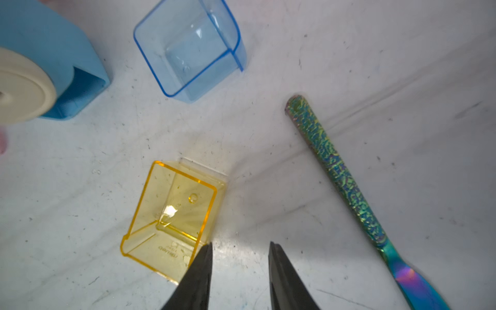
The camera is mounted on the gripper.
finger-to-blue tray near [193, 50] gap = 0.136 metres
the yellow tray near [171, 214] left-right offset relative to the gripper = Left 0.055 metres
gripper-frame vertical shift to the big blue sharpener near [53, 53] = Up 0.092 metres
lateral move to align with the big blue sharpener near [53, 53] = Left 0.113 metres
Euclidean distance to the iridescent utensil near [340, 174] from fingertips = 0.078 metres
